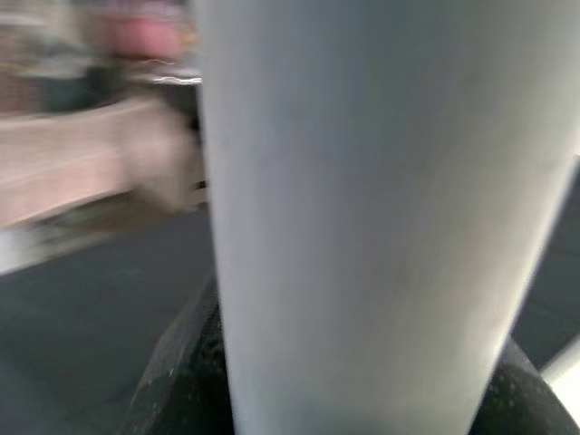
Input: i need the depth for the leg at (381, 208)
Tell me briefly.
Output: About 0.049 meters.
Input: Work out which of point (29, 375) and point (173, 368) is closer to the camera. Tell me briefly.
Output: Point (173, 368) is the nearer one.
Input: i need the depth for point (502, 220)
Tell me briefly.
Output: I'd estimate 0.051 meters.
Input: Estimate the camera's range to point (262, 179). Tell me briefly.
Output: I'd estimate 0.052 meters.
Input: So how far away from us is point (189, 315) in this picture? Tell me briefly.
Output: About 0.066 meters.
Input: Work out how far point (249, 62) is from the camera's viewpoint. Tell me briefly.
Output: Roughly 0.047 meters from the viewpoint.
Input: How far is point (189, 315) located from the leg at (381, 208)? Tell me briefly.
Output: Somewhere around 0.040 meters.
